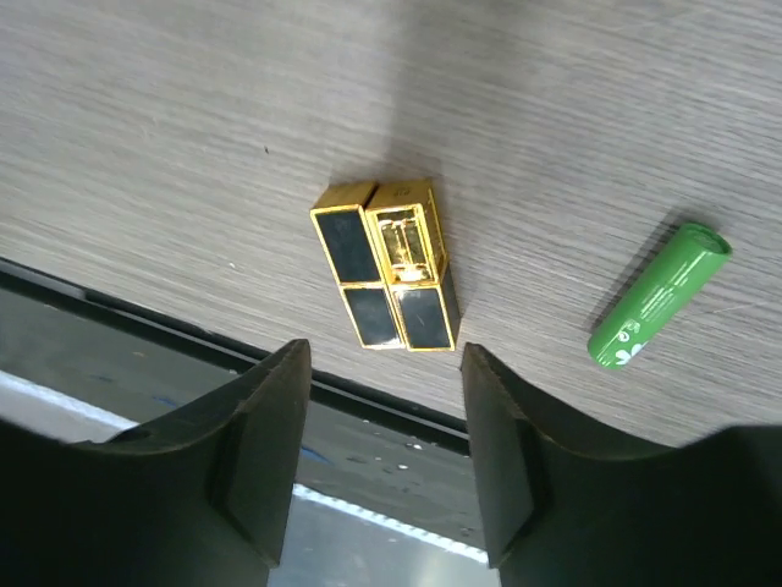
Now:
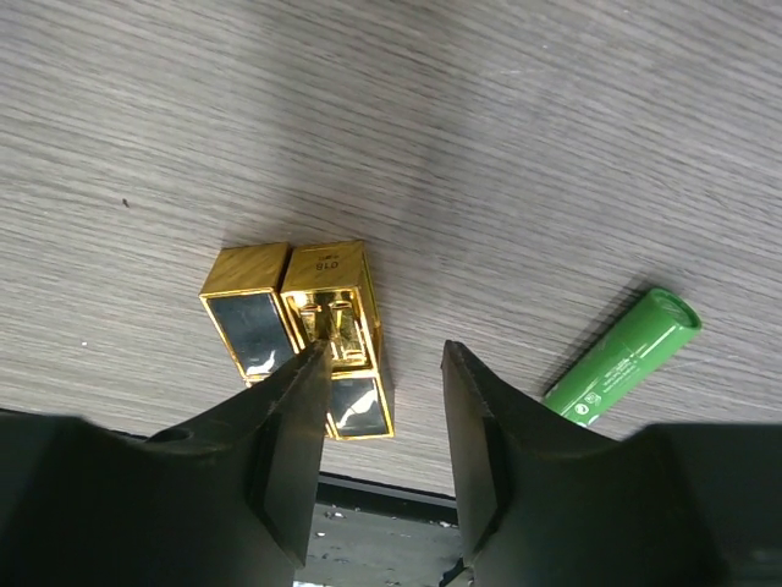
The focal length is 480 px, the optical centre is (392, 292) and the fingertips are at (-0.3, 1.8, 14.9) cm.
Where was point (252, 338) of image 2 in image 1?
[345, 248]
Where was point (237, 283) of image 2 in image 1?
[336, 204]
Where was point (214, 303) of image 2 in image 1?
[319, 218]
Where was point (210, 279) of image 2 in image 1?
[317, 204]
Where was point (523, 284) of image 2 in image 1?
[567, 218]
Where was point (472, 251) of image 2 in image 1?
[521, 187]
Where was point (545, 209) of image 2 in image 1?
[579, 148]
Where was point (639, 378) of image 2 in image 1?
[676, 307]
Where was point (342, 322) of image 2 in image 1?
[411, 238]
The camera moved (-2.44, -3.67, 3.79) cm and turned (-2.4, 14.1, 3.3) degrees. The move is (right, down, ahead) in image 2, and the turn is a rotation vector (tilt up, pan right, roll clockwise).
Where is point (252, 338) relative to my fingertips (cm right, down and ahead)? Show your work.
Match in image 1: (345, 248)
Lens distortion: small
Corrected for the turn = (345, 248) rotated by (2.4, -14.1, -3.3) degrees = (216, 231)
Shift in y = 231 - 338 = -107 px
Pixels from centre = 231 - 292 = -61 px
Depth = (focal length × move down - pixels from centre × move ahead) / shift = (480 × (-3.67) - (-61) × 3.79) / (-107) = (-1761.6 - (-231.19)) / (-107) = -1530.41 / (-107) = 14.3 cm
Right of the camera = (x - centre x) × depth / focal length = (252 - 392) × 14.3 / 480 = -4.2 cm
Down from the camera = (y - centre y) × depth / focal length = (338 - 292) × 14.3 / 480 = 1.4 cm
From the fingertips = (right, down, depth) - fingertips = (-4.2, 1.4, 14.3) - (-0.3, 1.8, 14.9) = (-3.9, -0.4, -0.6) cm
Would the fingertips close on that exact spot? maybe
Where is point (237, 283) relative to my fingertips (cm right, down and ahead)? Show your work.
Match in image 1: (336, 204)
Lens distortion: small
Corrected for the turn = (336, 204) rotated by (2.4, -14.1, -3.3) degrees = (203, 184)
Shift in y = 184 - 283 = -99 px
Pixels from centre = 184 - 292 = -108 px
Depth = (focal length × move down - pixels from centre × move ahead) / shift = (480 × (-3.67) - (-108) × 3.79) / (-99) = (-1761.6 - (-409.32)) / (-99) = -1352.28 / (-99) = 13.7 cm
Right of the camera = (x - centre x) × depth / focal length = (237 - 392) × 13.7 / 480 = -4.4 cm
Down from the camera = (y - centre y) × depth / focal length = (283 - 292) × 13.7 / 480 = -0.3 cm
From the fingertips = (right, down, depth) - fingertips = (-4.4, -0.3, 13.7) - (-0.3, 1.8, 14.9) = (-4.1, -2.1, -1.2) cm
Would the fingertips close on that exact spot? no
